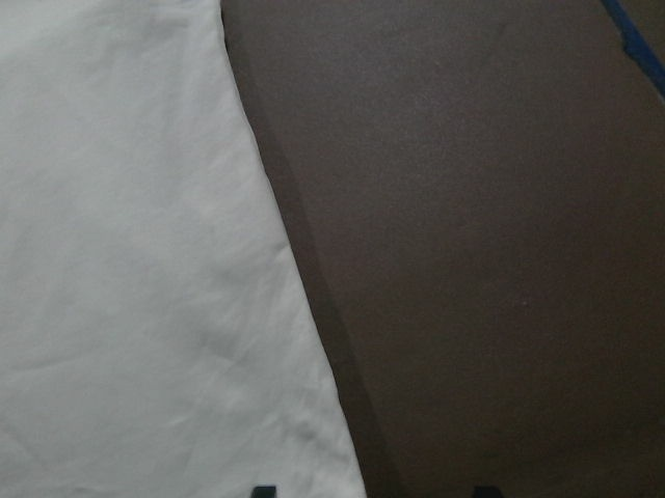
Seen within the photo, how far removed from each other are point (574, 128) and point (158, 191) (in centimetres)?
18.1

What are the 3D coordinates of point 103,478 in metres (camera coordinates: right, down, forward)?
(-0.089, 0.090, 0.185)

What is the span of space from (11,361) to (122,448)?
66 millimetres

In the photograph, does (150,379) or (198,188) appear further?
(198,188)

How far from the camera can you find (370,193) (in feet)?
0.666

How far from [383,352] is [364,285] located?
2.7cm

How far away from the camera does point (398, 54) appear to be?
222 mm

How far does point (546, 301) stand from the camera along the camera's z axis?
17.8 cm

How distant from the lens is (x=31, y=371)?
20.3 centimetres

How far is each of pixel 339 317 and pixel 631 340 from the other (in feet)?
0.345

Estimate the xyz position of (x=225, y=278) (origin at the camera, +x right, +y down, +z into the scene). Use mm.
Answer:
(-45, 13, 199)

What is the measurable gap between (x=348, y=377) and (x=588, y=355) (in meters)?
0.086

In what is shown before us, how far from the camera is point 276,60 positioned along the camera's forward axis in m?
0.232

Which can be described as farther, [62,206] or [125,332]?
[62,206]

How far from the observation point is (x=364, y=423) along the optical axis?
6.92 inches

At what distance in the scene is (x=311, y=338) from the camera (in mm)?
185

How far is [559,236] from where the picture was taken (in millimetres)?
185

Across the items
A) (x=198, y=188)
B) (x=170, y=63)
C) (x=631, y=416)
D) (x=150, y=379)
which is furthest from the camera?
(x=170, y=63)

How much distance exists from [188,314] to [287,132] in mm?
92

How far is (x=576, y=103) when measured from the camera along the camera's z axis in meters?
0.200

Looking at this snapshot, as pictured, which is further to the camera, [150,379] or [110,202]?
[110,202]

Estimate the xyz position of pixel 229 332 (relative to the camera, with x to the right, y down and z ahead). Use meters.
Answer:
(-0.042, 0.034, 0.193)

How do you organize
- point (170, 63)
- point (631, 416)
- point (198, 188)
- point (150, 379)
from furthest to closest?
point (170, 63)
point (198, 188)
point (150, 379)
point (631, 416)
